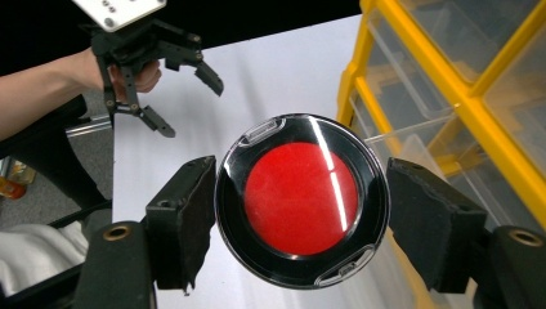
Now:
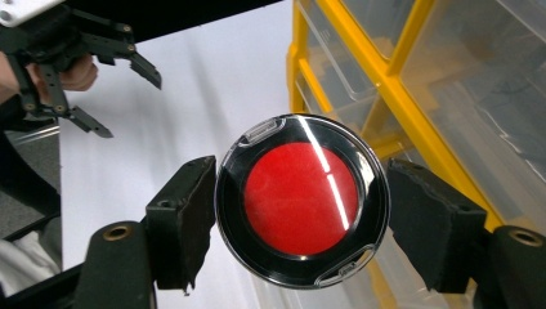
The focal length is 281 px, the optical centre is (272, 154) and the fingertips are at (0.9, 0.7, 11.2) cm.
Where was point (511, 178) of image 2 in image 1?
out of view
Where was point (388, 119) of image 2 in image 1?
[460, 138]
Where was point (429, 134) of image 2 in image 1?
[514, 154]
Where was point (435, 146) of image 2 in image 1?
[519, 165]
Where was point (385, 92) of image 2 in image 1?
[465, 112]
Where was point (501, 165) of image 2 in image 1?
out of view
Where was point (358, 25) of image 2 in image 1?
[438, 49]
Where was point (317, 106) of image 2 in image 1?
[372, 123]
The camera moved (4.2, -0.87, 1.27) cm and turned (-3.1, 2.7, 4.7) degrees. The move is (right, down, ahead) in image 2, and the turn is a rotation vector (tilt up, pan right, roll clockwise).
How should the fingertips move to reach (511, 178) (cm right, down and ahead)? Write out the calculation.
In image 1: out of view, so can't triangulate
Depth by eye ≈ 11.2 cm
Right of the camera ≈ 9.7 cm
Down from the camera ≈ 1.0 cm
From the fingertips = (right, down, depth) − fingertips = (9.7, 1.0, 11.2) − (0.9, 0.7, 11.2) = (8.8, 0.3, 0.0) cm
If I closed now, would that point be between the fingertips? no
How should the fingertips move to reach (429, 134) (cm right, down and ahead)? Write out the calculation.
In image 1: (514, 154)
Lens distortion: small
Without the rotation = (514, 154) rotated by (3.1, -2.7, -4.7) degrees = (491, 120)
Parallax in x = 491 − 429 = 62 px
Pixels from centre = 491 − 272 = 219 px
Depth = (focal length × move right − pixels from centre × move ahead) ÷ parallax = (281 × 4.2 − 219 × 1.27) ÷ 62 = (1180.2 − 278.13) ÷ 62 = 902.07 ÷ 62 = 14.5 cm
Right of the camera = (x − centre x) × depth ÷ focal length = (429 − 272) × 14.5 ÷ 281 = 8.1 cm
Down from the camera = (y − centre y) × depth ÷ focal length = (134 − 154) × 14.5 ÷ 281 = -1.0 cm
From the fingertips = (right, down, depth) − fingertips = (8.1, -1.0, 14.5) − (0.9, 0.7, 11.2) = (7.2, -1.7, 3.3) cm
If I closed now, would that point be between the fingertips? no
